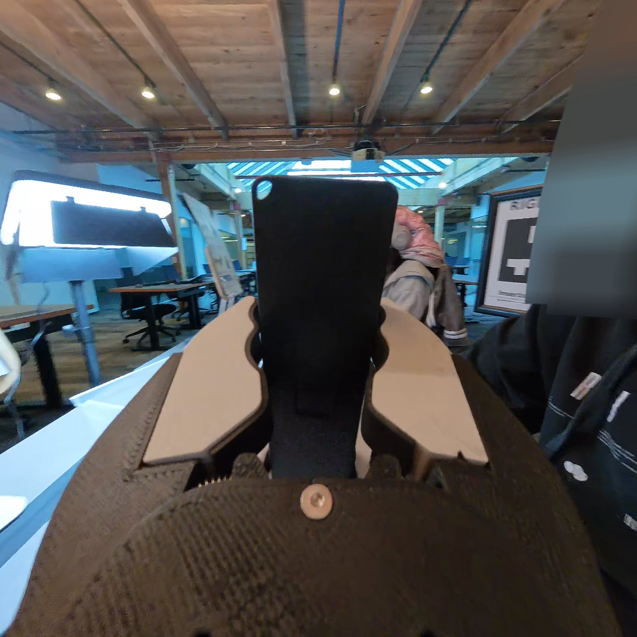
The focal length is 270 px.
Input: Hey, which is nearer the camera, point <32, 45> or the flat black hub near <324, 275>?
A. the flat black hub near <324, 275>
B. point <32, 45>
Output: A
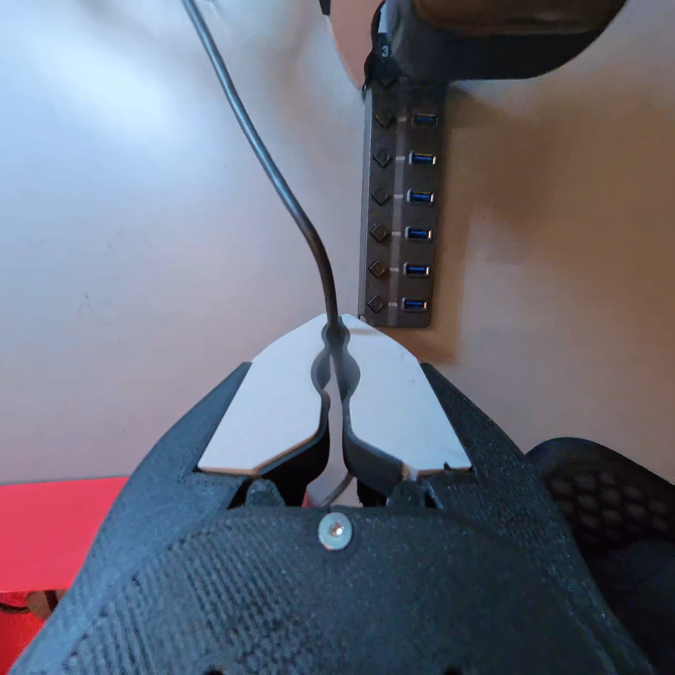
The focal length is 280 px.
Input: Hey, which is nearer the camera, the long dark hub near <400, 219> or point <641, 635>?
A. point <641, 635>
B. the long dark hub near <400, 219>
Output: B
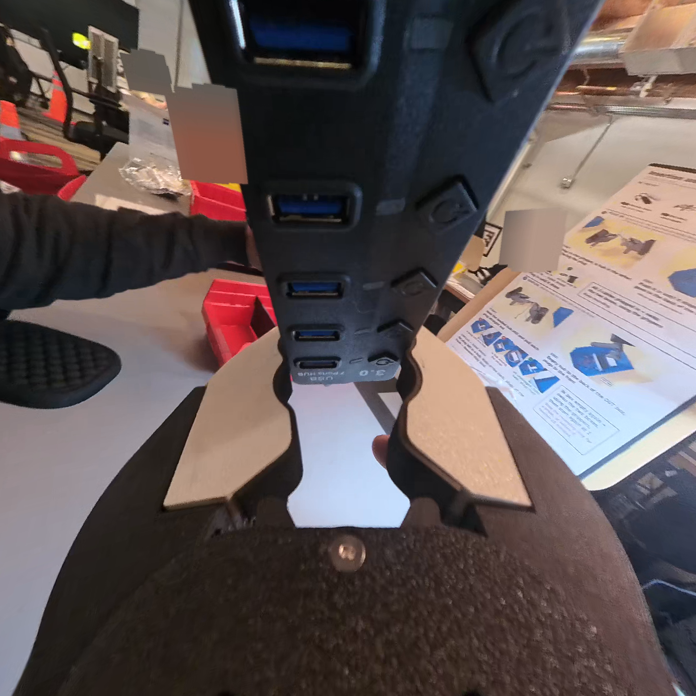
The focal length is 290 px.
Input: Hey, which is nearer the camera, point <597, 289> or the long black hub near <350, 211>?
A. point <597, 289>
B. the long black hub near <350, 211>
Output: B
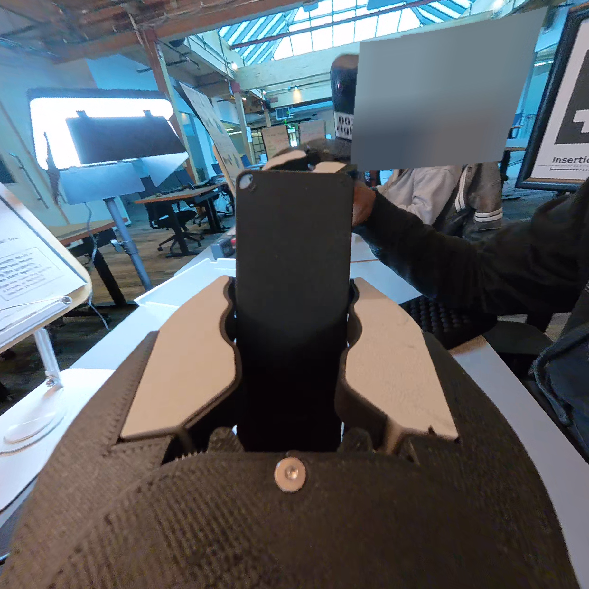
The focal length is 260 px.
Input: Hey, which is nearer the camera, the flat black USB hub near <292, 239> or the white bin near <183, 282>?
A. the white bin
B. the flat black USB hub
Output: B
